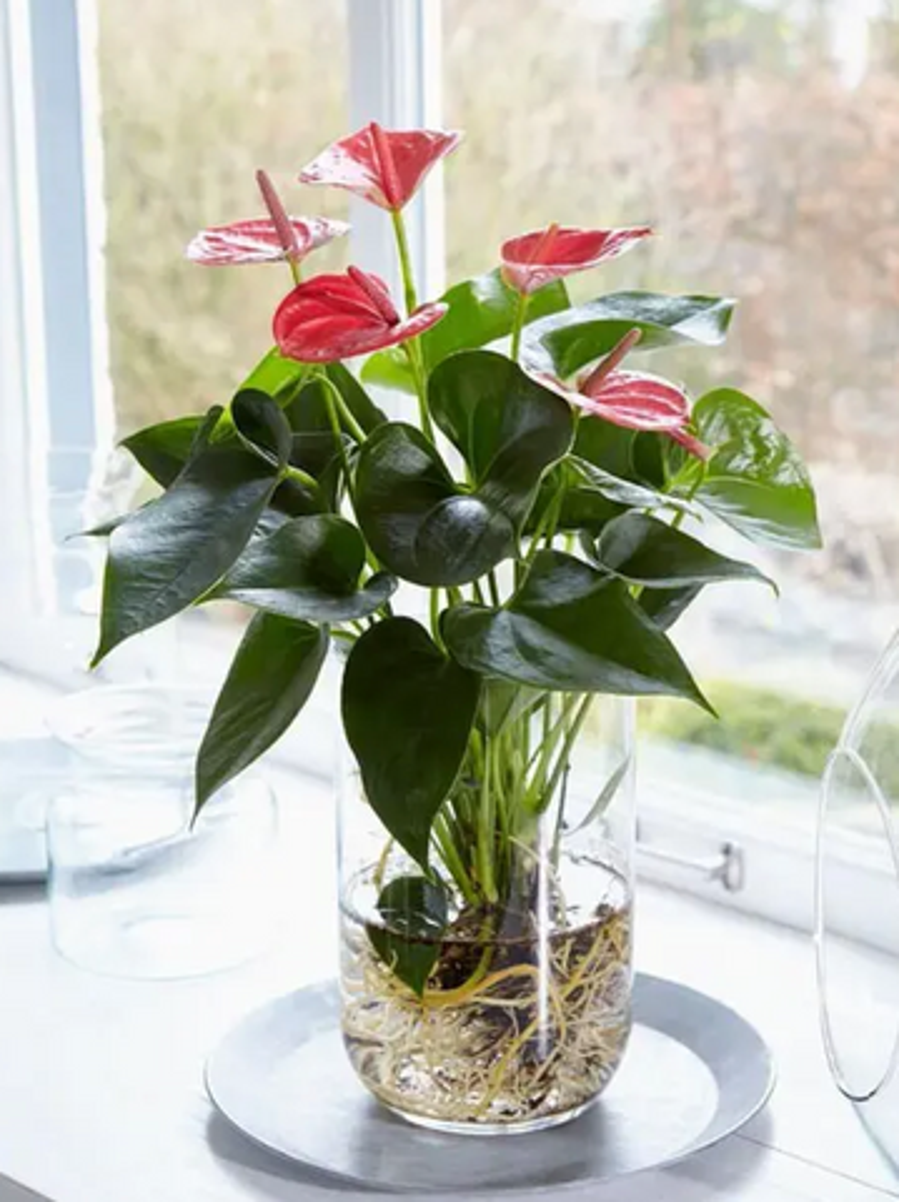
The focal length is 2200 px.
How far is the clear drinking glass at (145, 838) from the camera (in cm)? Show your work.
Edges: (161, 685), (161, 978)
True size ≈ 19.0 cm
Size in the image = 978 - 685 = 293 px
Depth = focal length · true size / size in the image = 2200 · 19.0 / 293 = 142.7 cm
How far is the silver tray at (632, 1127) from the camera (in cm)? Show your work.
Edges: (208, 1092), (773, 1078)
True size ≈ 28.6 cm
Size in the image = √((773 - 208)² + (1092 - 1078)²) = 565 px
Depth = focal length · true size / size in the image = 2200 · 28.6 / 565 = 111.4 cm
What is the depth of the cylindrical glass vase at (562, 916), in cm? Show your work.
Edges: (534, 713), (534, 1128)
True size ≈ 19.6 cm
Size in the image = 1128 - 713 = 415 px
Depth = focal length · true size / size in the image = 2200 · 19.6 / 415 = 103.9 cm
